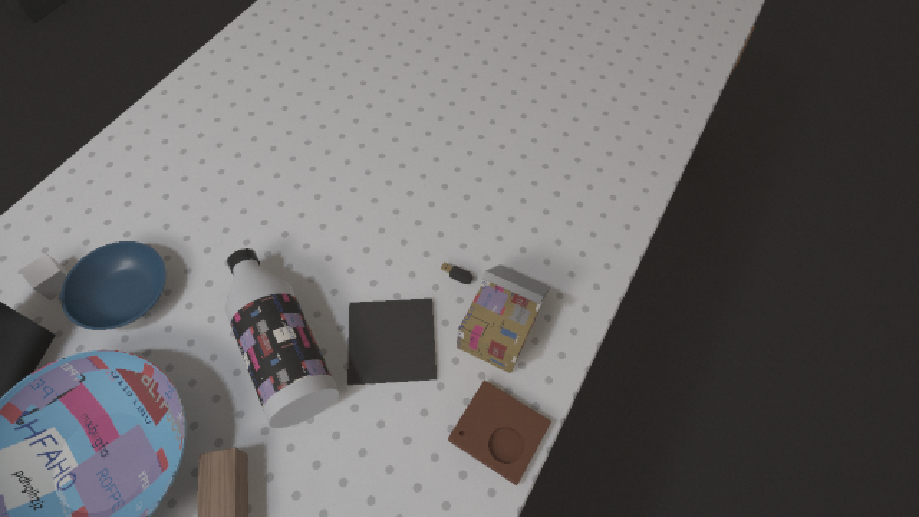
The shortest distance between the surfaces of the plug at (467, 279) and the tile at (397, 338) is 3.2 cm.
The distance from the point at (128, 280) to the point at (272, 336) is 21.3 cm.
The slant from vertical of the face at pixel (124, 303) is 90 degrees.
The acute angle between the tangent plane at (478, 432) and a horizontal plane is 0 degrees.
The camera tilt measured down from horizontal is 61 degrees.
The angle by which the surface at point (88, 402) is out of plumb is 55 degrees.
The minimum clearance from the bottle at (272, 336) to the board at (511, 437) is 11.0 cm.
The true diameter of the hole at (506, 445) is 3.3 cm.
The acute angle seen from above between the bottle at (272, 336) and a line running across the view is 61 degrees.
